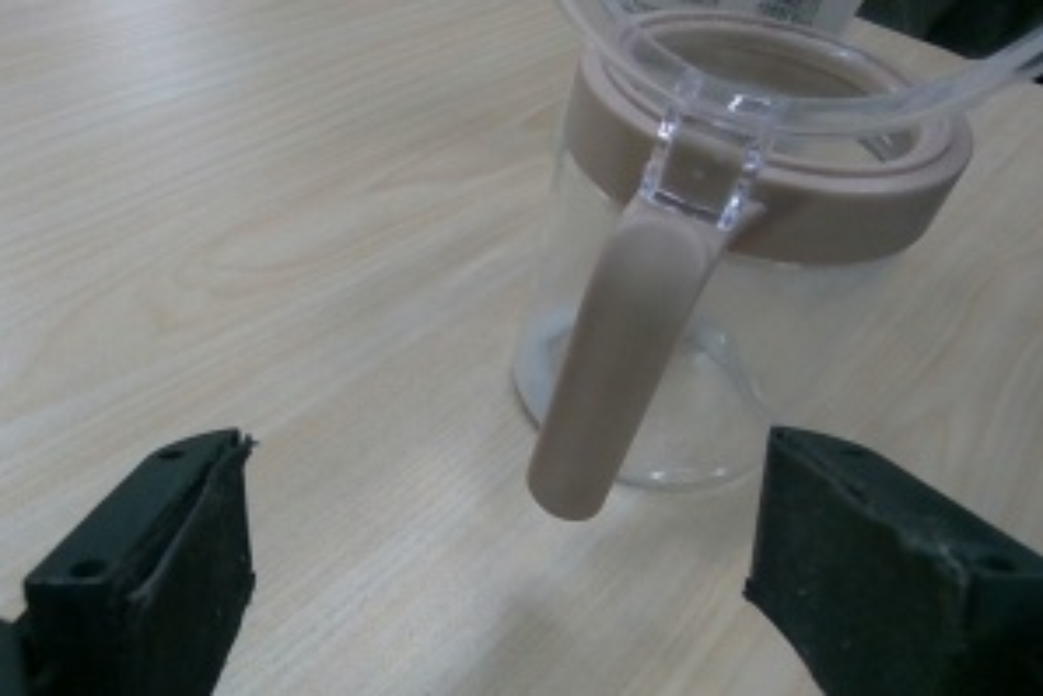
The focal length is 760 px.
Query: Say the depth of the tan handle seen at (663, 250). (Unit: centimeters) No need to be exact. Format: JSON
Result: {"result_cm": 12}
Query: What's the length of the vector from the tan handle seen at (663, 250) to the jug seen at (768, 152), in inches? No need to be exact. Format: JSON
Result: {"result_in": 1}
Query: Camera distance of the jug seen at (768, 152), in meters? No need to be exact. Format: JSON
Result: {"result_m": 0.12}
